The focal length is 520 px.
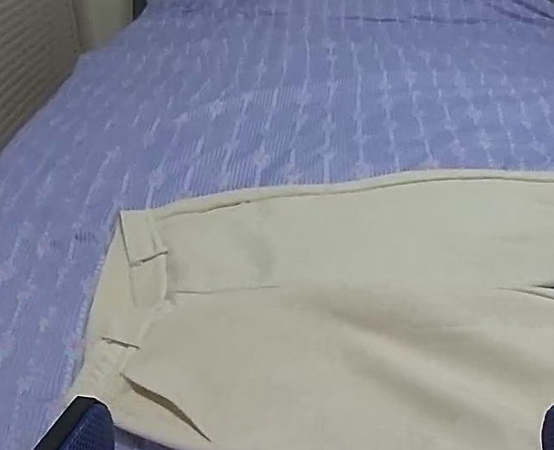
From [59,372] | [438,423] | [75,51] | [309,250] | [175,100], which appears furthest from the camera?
[75,51]

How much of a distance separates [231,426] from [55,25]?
2153 mm

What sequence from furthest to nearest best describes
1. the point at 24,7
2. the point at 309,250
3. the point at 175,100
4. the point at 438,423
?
the point at 24,7, the point at 175,100, the point at 309,250, the point at 438,423

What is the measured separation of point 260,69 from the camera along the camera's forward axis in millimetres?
1079

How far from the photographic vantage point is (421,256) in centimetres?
58.0

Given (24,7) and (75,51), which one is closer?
(24,7)

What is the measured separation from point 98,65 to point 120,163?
58.7 cm

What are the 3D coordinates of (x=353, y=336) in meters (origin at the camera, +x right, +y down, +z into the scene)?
(0.075, 0.110, 0.501)

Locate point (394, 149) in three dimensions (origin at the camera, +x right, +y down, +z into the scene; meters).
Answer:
(0.178, -0.117, 0.778)

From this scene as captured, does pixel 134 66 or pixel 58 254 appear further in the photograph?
pixel 134 66

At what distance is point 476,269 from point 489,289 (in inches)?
1.52

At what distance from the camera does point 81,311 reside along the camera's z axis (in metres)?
0.569

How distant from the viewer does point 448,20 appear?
136.5 centimetres

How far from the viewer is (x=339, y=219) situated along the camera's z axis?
2.111 feet

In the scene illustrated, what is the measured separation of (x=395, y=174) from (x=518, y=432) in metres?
0.409

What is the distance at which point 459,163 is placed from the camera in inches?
29.15

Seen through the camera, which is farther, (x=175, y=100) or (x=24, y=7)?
(x=24, y=7)

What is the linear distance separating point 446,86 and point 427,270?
1.767 feet

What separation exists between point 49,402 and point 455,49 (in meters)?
1.134

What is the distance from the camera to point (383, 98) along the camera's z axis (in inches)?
36.20

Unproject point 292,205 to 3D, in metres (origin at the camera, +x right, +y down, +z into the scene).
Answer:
(0.019, -0.026, 0.672)

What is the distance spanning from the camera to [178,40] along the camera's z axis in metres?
1.324

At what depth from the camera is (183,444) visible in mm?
426
